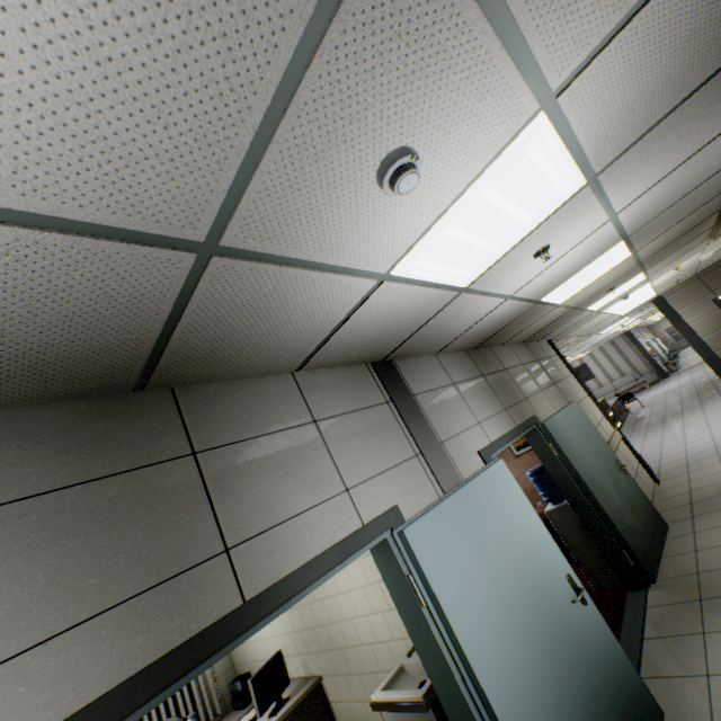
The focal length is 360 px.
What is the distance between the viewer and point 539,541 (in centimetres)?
290

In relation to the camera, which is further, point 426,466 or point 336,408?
point 426,466

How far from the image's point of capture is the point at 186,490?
5.58 ft

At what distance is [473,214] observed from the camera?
1.87 meters

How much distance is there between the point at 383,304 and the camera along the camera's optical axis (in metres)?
2.29

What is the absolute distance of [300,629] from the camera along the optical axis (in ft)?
14.1

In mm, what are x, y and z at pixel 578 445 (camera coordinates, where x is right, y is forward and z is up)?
(2943, 4867, -1148)

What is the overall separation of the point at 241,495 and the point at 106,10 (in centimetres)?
179

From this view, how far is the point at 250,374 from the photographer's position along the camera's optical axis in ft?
7.36

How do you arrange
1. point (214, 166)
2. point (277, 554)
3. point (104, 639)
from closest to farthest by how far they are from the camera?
1. point (214, 166)
2. point (104, 639)
3. point (277, 554)

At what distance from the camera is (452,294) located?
8.87 ft

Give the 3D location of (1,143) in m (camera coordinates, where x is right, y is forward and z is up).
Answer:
(-0.74, 0.74, 0.45)

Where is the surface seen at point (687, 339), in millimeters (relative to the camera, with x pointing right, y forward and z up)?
(9809, 10805, 625)

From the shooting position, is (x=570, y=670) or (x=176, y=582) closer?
(x=176, y=582)

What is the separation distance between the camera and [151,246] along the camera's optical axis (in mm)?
1128

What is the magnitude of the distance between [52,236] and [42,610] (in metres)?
1.23

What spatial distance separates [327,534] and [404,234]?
1.65 meters

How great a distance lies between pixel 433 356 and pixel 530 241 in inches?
68.1

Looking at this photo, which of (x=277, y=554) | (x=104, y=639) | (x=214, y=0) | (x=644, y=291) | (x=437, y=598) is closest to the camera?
(x=214, y=0)

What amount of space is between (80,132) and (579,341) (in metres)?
13.8

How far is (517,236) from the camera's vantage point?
2354mm

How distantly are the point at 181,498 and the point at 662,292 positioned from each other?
13.9 m

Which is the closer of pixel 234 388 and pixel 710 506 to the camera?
pixel 234 388
